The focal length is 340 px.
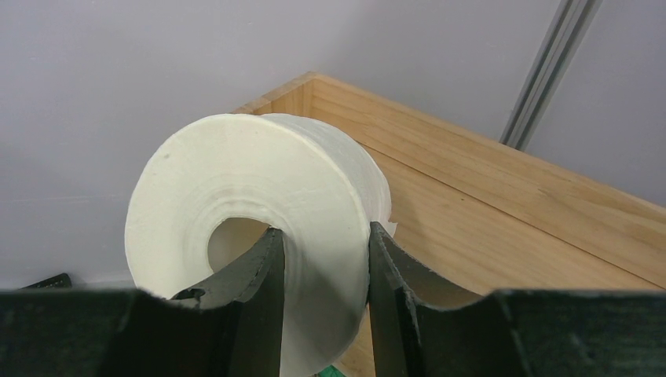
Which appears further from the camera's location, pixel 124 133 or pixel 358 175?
pixel 124 133

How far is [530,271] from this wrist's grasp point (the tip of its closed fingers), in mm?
182

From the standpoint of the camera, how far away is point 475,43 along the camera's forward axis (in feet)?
1.446

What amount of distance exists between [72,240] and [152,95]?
1.225 feet

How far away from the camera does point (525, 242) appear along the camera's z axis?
0.267m

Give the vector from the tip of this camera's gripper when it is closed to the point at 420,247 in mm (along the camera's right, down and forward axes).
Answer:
(70, 28, 112)

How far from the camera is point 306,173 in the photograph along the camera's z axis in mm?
125

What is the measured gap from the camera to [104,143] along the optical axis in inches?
19.79

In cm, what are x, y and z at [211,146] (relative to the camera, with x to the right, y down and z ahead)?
(-4.5, -1.6, 12.8)

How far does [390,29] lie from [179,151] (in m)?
0.374

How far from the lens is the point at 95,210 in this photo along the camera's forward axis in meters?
0.589

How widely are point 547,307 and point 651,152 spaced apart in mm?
559

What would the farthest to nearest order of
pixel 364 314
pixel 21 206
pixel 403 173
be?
pixel 21 206 > pixel 403 173 > pixel 364 314

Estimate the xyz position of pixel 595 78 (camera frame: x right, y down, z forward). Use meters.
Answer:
(0.337, -0.141, 0.428)

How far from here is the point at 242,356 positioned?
65mm

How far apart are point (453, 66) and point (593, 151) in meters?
0.234

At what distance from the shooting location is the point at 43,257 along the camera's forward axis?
656 millimetres

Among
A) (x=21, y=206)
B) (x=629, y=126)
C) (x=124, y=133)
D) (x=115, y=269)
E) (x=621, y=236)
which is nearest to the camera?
(x=621, y=236)

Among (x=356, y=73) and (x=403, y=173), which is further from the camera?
(x=356, y=73)

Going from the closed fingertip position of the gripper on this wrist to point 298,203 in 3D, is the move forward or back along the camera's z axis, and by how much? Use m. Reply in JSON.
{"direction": "back", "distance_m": 0.022}

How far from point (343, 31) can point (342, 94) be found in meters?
0.138

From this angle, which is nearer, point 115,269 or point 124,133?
point 124,133

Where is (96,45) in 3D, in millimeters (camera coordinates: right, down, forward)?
(-288, -177, 411)

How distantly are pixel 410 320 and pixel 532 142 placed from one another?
0.555 metres

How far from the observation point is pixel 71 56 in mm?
417

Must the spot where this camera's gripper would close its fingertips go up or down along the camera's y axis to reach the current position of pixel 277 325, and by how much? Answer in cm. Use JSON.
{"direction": "down", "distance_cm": 2.5}

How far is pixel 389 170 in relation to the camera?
1.068 feet
